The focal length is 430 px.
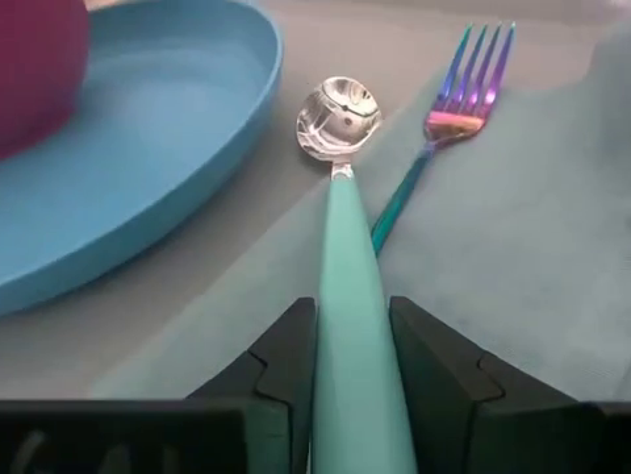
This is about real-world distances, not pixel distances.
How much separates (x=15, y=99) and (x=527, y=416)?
24.7cm

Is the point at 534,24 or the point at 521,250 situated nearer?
the point at 521,250

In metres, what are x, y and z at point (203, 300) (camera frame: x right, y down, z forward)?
(-0.038, 0.021, 0.143)

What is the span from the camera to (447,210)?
149 millimetres

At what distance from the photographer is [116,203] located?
0.616ft

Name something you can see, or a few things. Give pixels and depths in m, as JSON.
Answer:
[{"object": "fork", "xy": [455, 98], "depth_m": 0.190}, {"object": "teal-handled spoon", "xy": [339, 117], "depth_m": 0.185}, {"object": "pale teal napkin", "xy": [546, 263], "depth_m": 0.129}]

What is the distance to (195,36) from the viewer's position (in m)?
0.273

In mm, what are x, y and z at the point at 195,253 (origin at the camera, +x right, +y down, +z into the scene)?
(-46, 6, 164)

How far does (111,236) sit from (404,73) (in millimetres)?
169

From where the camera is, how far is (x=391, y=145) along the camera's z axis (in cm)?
17.7

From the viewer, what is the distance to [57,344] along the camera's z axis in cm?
14.7

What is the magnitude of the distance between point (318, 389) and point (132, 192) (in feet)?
0.471

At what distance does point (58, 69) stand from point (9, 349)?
0.142 meters

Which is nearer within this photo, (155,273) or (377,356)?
(377,356)

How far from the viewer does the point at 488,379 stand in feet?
0.212

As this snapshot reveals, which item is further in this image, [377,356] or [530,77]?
[530,77]

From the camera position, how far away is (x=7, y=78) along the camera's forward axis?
195 mm

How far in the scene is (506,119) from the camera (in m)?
0.176
